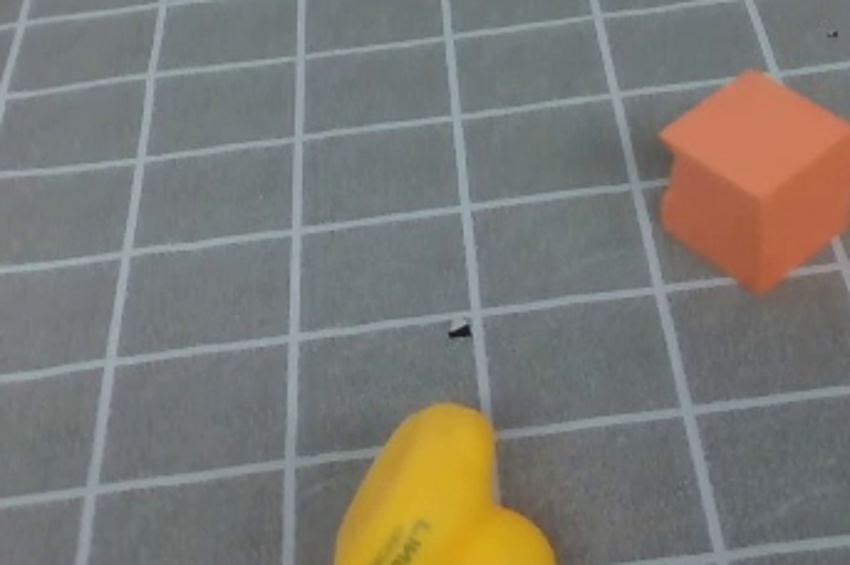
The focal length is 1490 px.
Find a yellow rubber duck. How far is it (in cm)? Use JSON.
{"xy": [425, 541], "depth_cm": 30.6}
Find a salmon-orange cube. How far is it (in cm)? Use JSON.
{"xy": [762, 157], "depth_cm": 38.7}
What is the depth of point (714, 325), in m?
0.40
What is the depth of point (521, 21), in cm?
49.9
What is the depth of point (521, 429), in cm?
37.4
